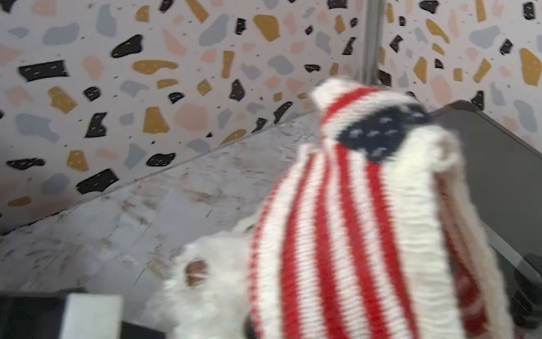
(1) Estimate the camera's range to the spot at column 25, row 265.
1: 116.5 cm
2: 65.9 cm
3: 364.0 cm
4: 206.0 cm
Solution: 2
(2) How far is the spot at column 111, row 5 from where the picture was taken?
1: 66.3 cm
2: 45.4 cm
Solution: 1
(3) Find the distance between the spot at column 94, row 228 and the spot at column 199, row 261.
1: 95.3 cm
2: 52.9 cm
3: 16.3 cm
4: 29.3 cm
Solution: 2
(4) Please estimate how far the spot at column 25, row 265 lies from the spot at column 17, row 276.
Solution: 1.5 cm
